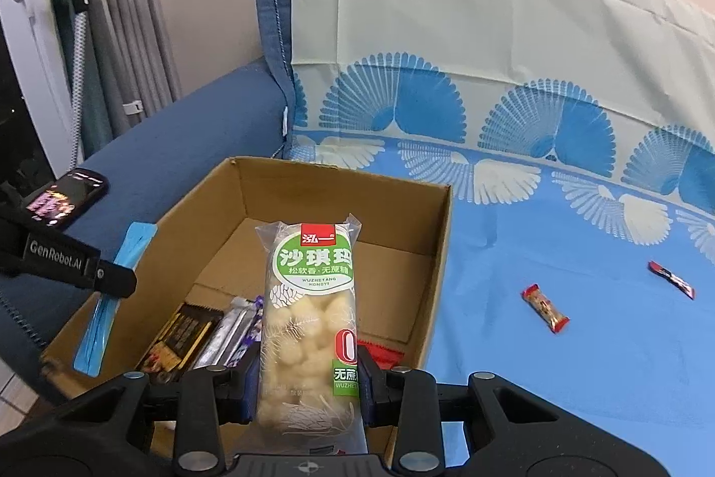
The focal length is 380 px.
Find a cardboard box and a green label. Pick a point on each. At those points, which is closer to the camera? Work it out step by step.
Cardboard box: at (205, 255), depth ≈ 45.9 cm
Green label: at (344, 375), depth ≈ 12.1 cm
Compare the depths: 12.1 < 45.9
Closer: green label
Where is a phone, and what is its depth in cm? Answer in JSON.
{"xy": [80, 189], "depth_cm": 36.6}
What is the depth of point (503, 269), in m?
0.451
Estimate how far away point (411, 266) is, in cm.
43.5
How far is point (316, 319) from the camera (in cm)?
13.5
